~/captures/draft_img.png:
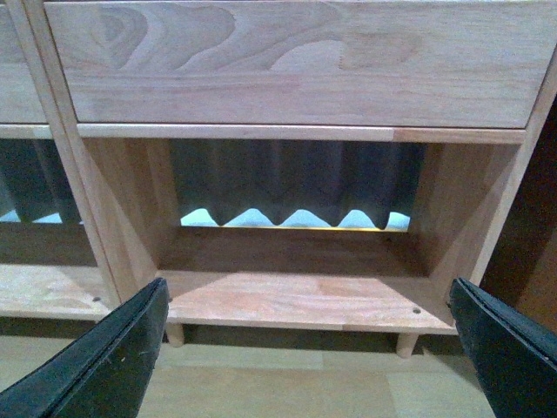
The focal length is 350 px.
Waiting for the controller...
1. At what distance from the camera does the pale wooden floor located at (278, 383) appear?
~64.4 centimeters.
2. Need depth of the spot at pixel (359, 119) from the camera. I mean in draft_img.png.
~36.0 centimeters.
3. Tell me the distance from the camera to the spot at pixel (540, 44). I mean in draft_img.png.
~31.6 centimeters.
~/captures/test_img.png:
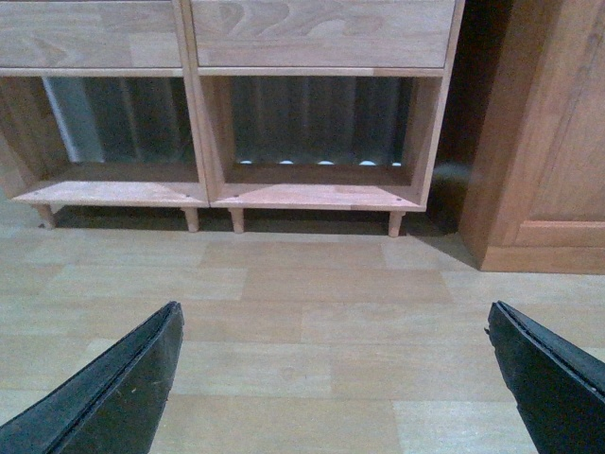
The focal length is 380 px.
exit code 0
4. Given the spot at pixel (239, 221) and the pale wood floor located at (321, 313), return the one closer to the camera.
The pale wood floor located at (321, 313).
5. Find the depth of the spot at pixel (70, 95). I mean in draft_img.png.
~36.3 centimeters.
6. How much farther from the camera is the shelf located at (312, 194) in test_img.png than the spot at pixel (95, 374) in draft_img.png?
103.1 centimeters.
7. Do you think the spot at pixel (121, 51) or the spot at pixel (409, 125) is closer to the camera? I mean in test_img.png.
The spot at pixel (121, 51).
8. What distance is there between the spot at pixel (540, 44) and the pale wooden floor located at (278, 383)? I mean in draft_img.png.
~62.4 centimeters.
